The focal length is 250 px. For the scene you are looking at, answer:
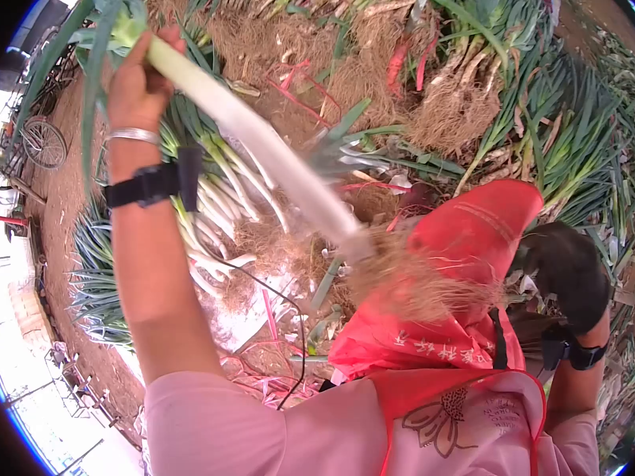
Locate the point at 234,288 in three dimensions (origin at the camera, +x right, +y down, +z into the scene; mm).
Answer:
(-297, 180, 821)

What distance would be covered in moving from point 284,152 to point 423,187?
1.994 feet

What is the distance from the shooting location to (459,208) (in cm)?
33.7

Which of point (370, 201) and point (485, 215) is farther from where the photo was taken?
point (370, 201)

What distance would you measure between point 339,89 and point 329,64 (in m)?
0.139

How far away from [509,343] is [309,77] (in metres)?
0.892

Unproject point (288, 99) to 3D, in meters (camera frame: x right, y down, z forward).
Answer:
(-0.110, -0.485, 0.759)

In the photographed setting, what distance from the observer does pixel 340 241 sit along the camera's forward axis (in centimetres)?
19.7

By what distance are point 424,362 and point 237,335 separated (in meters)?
0.761

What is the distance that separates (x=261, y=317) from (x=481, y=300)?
721mm

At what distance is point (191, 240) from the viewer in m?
0.781

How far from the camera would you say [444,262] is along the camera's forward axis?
0.904 ft

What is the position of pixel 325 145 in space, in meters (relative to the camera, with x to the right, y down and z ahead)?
(0.023, -0.293, 0.736)

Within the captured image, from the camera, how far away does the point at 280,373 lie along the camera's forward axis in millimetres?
846

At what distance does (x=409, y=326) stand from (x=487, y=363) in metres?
0.148

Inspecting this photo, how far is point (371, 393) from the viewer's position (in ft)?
0.703

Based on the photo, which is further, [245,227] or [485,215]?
[245,227]

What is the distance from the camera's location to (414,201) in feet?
2.158

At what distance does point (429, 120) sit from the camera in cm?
51.5

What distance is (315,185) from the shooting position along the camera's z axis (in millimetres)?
205
